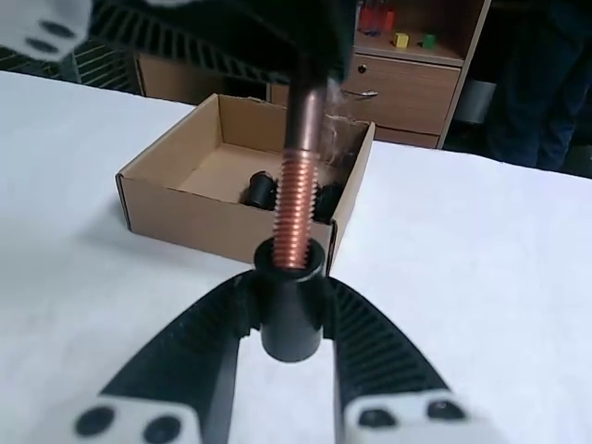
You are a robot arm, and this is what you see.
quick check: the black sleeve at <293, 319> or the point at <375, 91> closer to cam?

That's the black sleeve at <293, 319>.

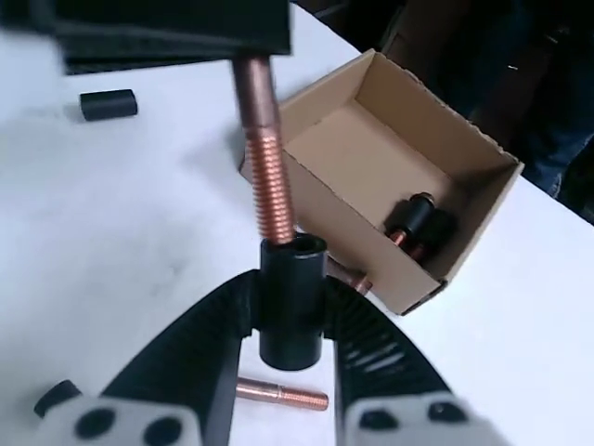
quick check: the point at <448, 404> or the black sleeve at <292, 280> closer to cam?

That's the point at <448, 404>.

